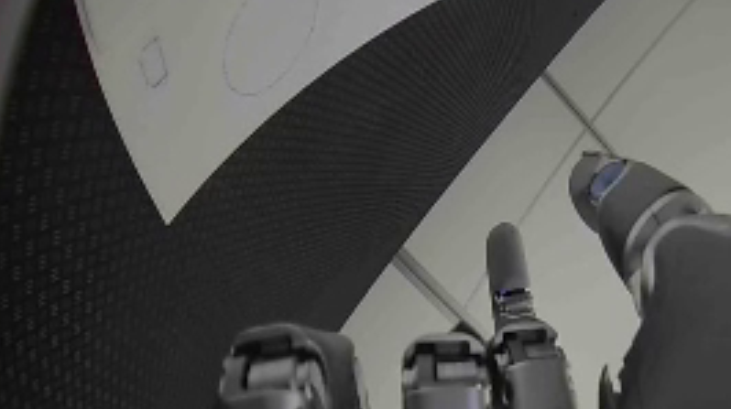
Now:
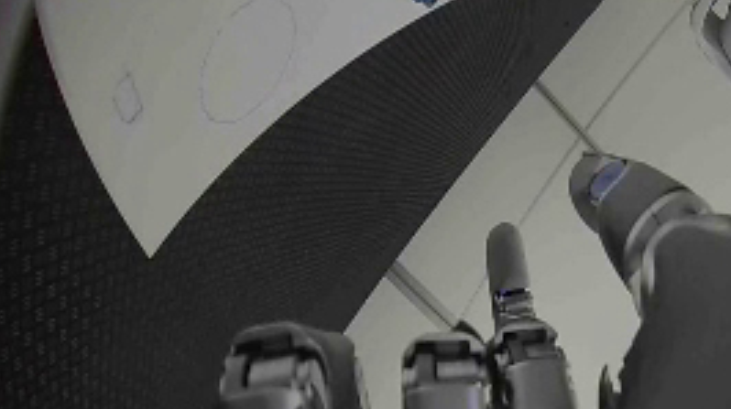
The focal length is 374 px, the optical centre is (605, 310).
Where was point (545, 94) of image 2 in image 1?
[552, 85]
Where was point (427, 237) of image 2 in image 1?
[432, 227]
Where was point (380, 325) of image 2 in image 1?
[387, 312]
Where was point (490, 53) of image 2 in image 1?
[500, 42]
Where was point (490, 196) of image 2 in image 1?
[493, 191]
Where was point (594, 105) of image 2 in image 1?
[601, 97]
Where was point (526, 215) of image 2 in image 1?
[526, 214]
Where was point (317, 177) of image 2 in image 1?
[330, 156]
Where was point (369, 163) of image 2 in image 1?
[380, 146]
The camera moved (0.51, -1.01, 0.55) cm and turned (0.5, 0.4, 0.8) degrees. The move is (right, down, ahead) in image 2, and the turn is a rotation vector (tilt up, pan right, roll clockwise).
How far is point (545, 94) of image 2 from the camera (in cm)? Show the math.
Match in image 1: (552, 85)
Lens distortion: too large to triangulate
Depth ≈ 125.1 cm
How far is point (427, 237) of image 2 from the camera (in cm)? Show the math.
Match in image 1: (432, 227)
Lens distortion: too large to triangulate
Depth ≈ 129.6 cm
